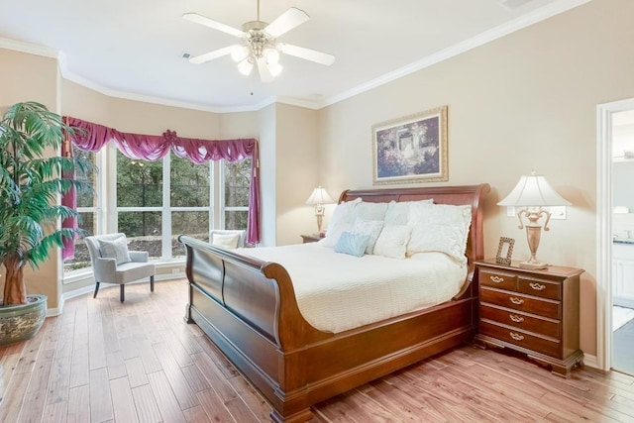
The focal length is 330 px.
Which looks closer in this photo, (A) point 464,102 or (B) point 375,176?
(A) point 464,102

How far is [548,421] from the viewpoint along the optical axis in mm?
1984

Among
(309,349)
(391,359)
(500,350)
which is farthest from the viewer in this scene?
(500,350)

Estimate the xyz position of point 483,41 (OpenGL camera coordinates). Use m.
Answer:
(1.66, 1.70, -3.33)

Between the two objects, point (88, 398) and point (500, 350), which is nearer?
point (88, 398)

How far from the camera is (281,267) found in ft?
6.32

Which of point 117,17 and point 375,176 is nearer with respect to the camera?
point 117,17

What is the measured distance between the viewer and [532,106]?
3004 mm

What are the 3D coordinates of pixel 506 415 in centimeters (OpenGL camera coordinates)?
(116, -125, -205)

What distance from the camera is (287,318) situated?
195 centimetres

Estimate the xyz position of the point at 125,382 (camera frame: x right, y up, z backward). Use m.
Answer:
(-1.39, -1.24, -2.42)

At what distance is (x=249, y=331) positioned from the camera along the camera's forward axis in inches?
93.7

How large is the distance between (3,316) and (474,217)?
4.43 metres

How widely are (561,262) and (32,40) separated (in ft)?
18.2

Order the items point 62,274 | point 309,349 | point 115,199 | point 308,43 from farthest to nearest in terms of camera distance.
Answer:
point 115,199 > point 62,274 > point 308,43 > point 309,349

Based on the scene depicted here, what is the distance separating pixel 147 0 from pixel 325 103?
3.19 meters

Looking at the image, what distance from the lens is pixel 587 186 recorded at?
2670 mm

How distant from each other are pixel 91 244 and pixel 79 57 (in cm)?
228

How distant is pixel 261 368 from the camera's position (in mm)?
2219

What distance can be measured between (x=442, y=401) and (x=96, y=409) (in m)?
2.21

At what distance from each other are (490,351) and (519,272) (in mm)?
769

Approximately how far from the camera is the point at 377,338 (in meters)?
2.39

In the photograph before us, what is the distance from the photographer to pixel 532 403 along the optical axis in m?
2.17
